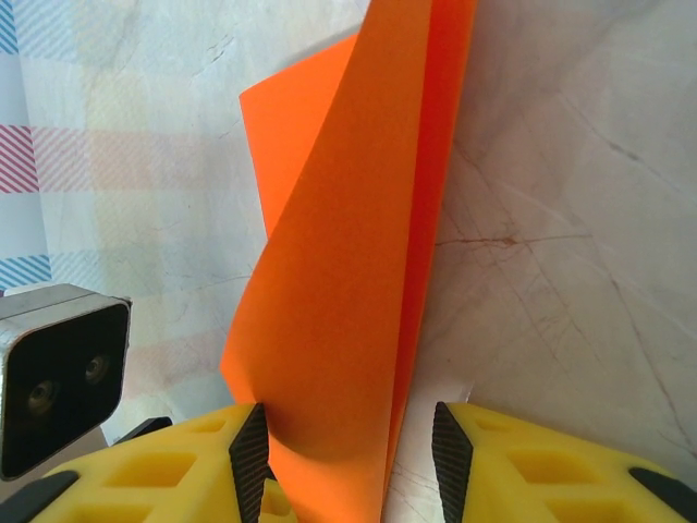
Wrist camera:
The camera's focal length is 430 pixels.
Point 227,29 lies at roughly 5.7 in from the camera.
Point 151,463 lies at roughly 2.8 in from the camera.
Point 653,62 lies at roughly 2.4 in from the camera.
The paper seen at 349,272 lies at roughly 3.2 in from the camera.
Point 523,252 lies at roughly 3.1 in from the camera.
